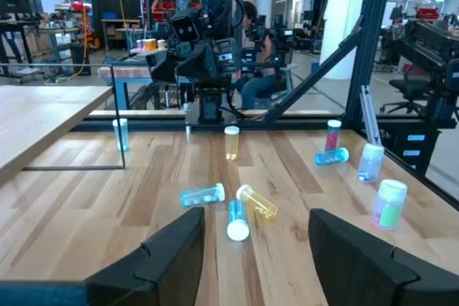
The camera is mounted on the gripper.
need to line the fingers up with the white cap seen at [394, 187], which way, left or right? Right.
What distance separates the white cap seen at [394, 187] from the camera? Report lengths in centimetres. 37.9 centimeters.
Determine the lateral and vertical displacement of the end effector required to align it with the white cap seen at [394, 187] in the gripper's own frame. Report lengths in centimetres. Right: 18.9 centimeters / down: 9.5 centimeters.
